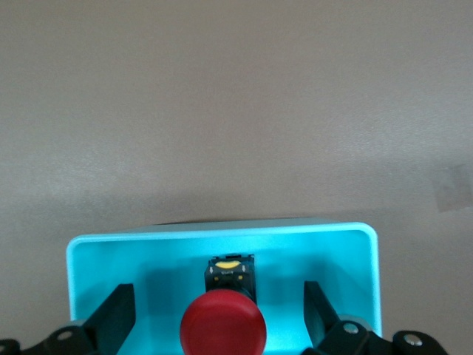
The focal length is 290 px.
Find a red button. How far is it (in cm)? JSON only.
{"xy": [222, 323], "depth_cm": 11.8}
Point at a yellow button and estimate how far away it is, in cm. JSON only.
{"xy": [222, 264], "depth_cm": 14.8}
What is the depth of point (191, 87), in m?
0.201
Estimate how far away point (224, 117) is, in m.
0.200
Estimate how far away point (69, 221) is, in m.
0.206
